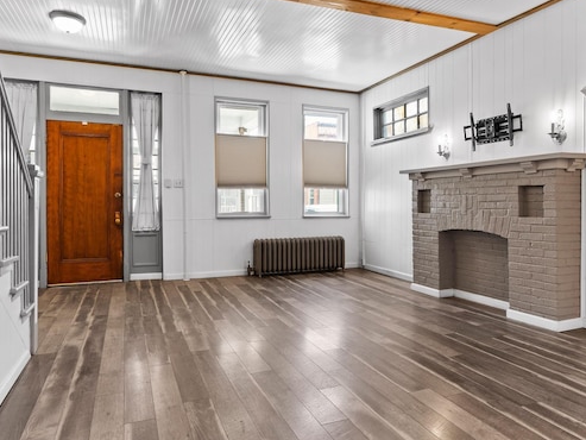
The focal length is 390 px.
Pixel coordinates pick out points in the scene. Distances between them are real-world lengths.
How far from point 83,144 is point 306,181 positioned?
3.73 m

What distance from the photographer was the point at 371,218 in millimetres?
7298

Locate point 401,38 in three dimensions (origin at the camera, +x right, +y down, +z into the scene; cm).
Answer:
(140, -237, 517)

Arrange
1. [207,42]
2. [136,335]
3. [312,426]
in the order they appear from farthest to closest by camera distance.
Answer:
[207,42] → [136,335] → [312,426]

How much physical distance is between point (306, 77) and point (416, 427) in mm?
5700

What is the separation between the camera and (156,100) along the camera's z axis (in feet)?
20.2

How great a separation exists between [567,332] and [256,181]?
4.65 m

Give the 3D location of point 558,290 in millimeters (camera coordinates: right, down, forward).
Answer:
(2491, 663, 3918)

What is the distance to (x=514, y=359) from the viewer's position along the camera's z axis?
317cm

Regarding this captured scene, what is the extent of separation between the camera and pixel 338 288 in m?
5.73

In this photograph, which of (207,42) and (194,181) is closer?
(207,42)

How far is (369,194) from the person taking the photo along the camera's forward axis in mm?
7346

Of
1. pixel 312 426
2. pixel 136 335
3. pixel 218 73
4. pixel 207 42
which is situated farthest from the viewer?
pixel 218 73

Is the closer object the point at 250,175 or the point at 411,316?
the point at 411,316

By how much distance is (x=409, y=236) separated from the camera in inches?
248

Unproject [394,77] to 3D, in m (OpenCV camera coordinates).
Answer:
(1.66, -2.37, 6.60)

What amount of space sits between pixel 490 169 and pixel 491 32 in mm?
1743

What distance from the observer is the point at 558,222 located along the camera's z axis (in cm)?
392

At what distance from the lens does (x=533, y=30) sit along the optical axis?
4403 millimetres

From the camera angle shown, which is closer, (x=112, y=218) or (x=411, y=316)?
(x=411, y=316)

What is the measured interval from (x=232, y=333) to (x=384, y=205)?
4.10m

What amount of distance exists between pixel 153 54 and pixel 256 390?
4868mm

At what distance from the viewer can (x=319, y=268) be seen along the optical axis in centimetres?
701
